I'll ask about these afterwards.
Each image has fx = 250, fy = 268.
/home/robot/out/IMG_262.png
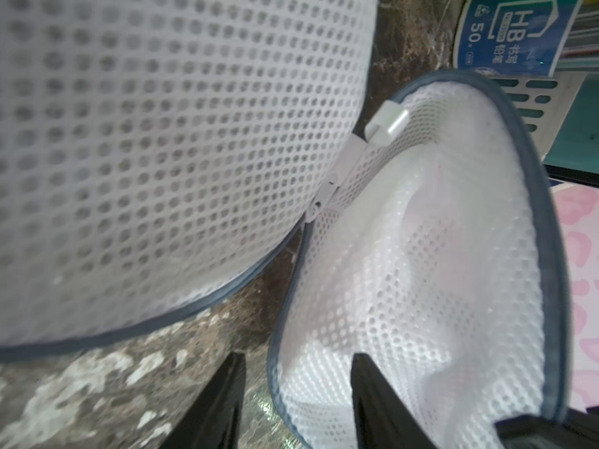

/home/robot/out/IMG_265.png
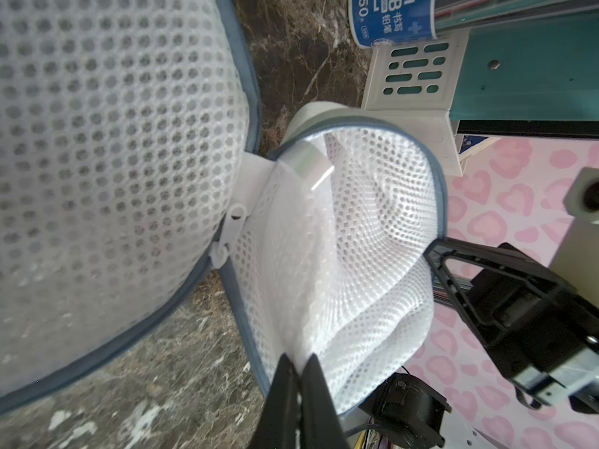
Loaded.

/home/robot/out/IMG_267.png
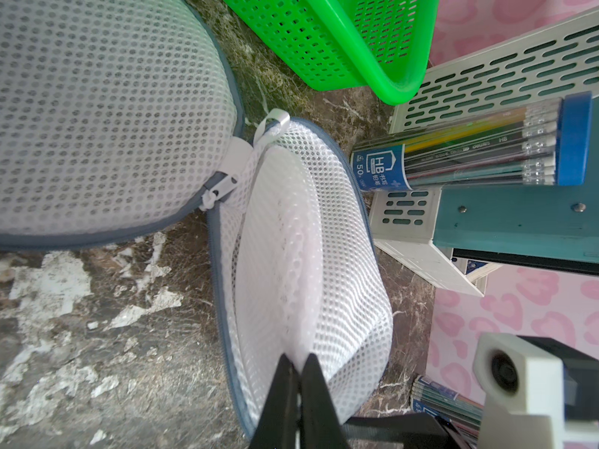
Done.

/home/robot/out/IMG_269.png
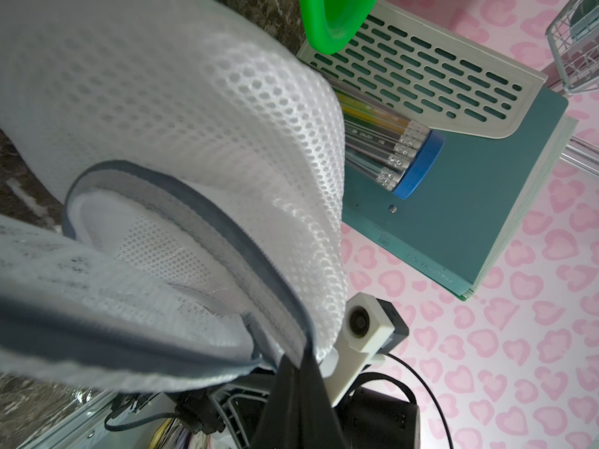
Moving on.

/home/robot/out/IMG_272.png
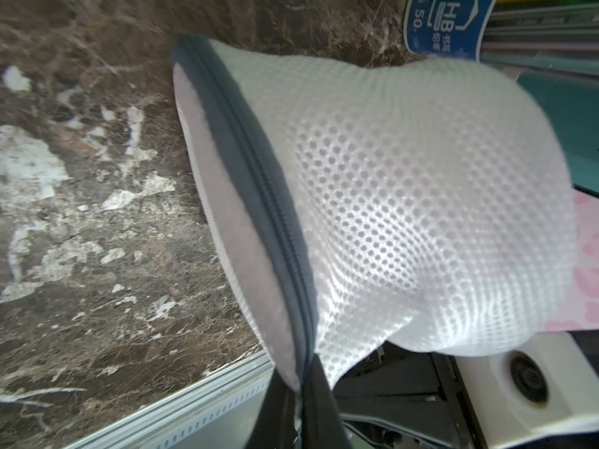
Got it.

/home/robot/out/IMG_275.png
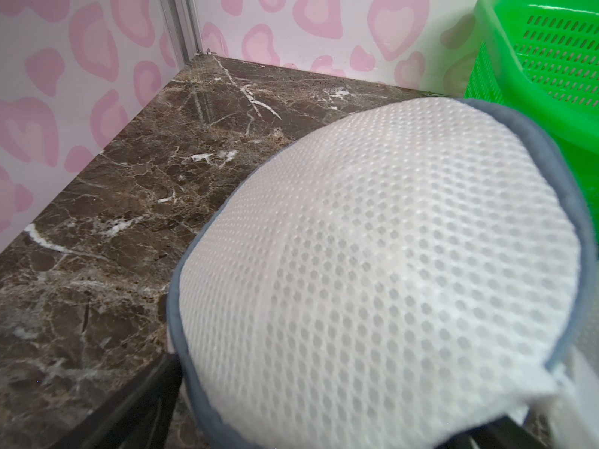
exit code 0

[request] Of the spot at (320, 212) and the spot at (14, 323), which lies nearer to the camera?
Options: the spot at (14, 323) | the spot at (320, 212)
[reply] the spot at (320, 212)
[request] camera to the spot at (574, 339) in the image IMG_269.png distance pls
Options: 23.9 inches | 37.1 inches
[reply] 23.9 inches
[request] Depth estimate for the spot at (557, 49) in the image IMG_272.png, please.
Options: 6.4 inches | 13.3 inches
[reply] 6.4 inches
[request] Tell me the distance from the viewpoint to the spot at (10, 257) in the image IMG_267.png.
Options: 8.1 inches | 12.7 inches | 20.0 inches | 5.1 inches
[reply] 5.1 inches
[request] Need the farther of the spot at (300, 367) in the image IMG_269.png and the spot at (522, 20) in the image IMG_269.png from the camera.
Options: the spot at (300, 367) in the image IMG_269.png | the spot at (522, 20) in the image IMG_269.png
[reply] the spot at (522, 20) in the image IMG_269.png
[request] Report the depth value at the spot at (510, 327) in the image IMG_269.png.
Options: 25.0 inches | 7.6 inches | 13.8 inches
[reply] 25.0 inches
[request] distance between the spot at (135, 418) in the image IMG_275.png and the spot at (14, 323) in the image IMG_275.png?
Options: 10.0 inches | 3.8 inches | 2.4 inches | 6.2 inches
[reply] 6.2 inches
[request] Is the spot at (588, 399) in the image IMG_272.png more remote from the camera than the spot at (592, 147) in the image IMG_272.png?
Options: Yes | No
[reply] No
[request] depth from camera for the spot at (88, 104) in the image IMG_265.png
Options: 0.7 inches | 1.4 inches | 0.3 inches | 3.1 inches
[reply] 3.1 inches
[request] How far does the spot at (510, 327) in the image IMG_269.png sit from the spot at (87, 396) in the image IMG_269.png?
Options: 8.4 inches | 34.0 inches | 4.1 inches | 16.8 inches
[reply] 34.0 inches
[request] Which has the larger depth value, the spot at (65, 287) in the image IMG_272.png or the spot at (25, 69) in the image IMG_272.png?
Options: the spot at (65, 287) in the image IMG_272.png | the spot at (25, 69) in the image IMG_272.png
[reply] the spot at (65, 287) in the image IMG_272.png
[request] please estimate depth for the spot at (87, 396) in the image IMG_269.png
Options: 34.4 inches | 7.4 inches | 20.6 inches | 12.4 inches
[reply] 12.4 inches
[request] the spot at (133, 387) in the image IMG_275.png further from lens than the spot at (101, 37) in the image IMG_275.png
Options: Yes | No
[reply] No
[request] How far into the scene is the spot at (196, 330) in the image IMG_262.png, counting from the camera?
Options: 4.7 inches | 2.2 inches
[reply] 4.7 inches
